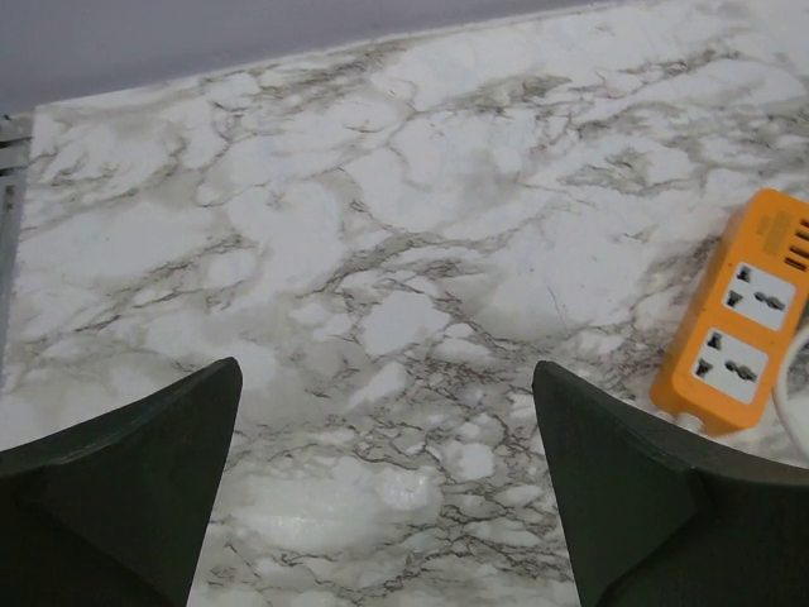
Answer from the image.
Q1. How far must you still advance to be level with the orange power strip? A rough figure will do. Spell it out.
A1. ninety-two millimetres

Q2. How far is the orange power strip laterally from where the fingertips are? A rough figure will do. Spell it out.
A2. right one hundred ninety-seven millimetres

